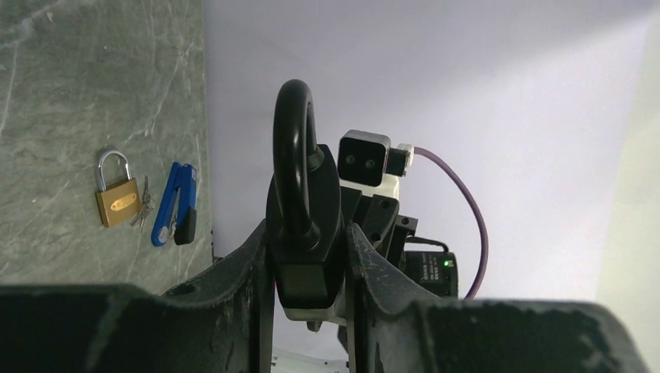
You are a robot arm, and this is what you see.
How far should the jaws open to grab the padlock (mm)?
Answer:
53 millimetres
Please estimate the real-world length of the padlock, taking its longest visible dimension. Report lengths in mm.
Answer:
100 millimetres
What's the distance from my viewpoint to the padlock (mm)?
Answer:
460 millimetres
